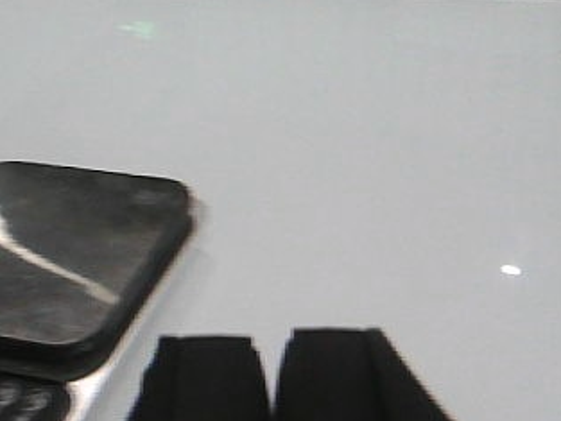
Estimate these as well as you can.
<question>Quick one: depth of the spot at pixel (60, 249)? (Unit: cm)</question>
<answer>43.9cm</answer>
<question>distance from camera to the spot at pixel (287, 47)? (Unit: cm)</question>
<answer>76.1cm</answer>
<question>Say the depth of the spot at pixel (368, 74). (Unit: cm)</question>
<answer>70.9cm</answer>
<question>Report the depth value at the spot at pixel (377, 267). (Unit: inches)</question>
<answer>19.2in</answer>
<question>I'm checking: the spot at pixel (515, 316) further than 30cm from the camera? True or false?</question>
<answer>true</answer>
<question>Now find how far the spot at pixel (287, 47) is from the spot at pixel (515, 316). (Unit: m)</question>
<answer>0.381m</answer>
